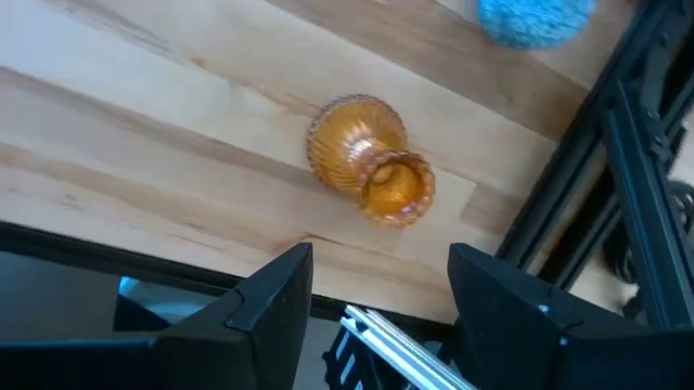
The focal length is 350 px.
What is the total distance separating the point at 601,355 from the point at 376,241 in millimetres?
230

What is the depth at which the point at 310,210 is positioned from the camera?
259 mm

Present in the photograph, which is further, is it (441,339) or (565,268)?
(441,339)

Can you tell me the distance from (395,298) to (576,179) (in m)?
0.175

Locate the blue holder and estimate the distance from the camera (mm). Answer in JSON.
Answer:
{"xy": [538, 20], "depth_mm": 196}

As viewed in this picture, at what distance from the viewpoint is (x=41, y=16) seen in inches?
7.37

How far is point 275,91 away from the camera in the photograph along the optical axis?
224 mm

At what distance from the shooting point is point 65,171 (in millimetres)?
217

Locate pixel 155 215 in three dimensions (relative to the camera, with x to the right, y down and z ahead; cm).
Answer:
(-13.4, 1.3, 23.8)

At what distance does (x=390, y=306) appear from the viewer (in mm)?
307

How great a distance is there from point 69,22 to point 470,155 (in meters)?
0.264

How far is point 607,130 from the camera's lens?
0.245 meters

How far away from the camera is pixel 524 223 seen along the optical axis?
0.292 metres

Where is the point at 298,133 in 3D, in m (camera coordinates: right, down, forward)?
(-0.036, -0.042, 0.237)

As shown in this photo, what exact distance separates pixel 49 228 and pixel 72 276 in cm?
4.0

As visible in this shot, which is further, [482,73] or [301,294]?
[482,73]

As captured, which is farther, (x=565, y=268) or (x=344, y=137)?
(x=565, y=268)

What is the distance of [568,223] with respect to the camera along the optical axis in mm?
302

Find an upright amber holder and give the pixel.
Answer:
(369,159)
